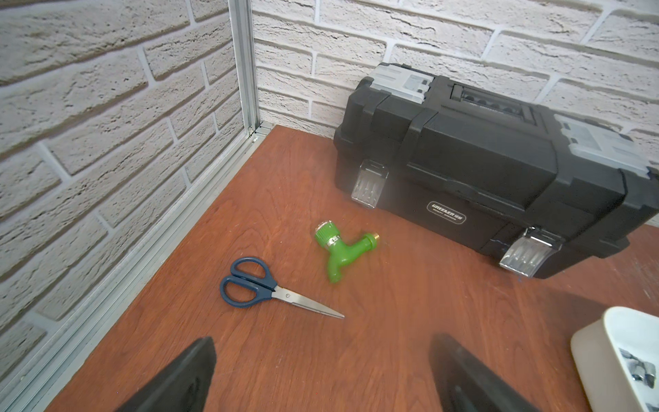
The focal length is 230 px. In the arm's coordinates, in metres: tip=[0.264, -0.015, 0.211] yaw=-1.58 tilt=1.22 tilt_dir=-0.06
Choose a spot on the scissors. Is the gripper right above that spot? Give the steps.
Scissors: pixel (260, 285)
Where the gripper would land: (299, 404)
Offset right in the picture ≈ -0.061 m
Offset up in the picture ≈ 0.116 m
Picture right, in the arm's axes = (cos(yaw), sin(yaw)) = (cos(-1.58), sin(-1.58)) = (-0.009, -1.000)
Picture up, in the arm's axes = (-sin(yaw), cos(yaw)) = (1.000, -0.009)
Move = offset right × picture right + offset up × picture up = -0.061 × (-0.009, -1.000) + 0.116 × (1.000, -0.009) = (0.117, 0.060) m
Goal = tip + move = (0.264, -0.015) + (0.117, 0.060) = (0.381, 0.045) m
Distance to move = √(0.117² + 0.060²) = 0.131 m
Lined up (within 0.02 m)? 0.131 ≥ 0.02, so no
